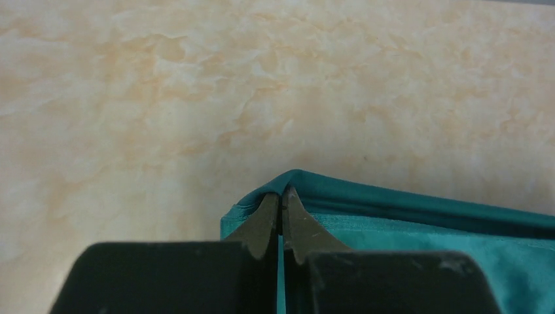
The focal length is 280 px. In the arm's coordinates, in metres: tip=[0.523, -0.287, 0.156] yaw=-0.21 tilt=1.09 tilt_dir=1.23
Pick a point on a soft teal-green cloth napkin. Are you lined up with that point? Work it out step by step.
Soft teal-green cloth napkin: at (515, 255)
Spot straight below the gripper: (249, 204)
Offset right in the image ≈ 0.265 m
Offset up in the image ≈ -0.050 m
Image right, in the arm's axes = (cos(yaw), sin(yaw)) = (cos(-0.21), sin(-0.21)) = (0.978, -0.208)
Image up, in the arm's axes = (-sin(yaw), cos(yaw)) = (0.208, 0.978)
Move = offset right * image right + offset up * image up = 0.265 * (0.978, -0.208) + (-0.050) * (0.208, 0.978) = (0.249, -0.104) m
Target = tip + move = (0.523, -0.287) + (0.249, -0.104) = (0.772, -0.391) m
Length of the move = sqrt(0.249^2 + (-0.104)^2) = 0.270 m
Lined up (within 0.02 m)? 0.270 >= 0.02, so no
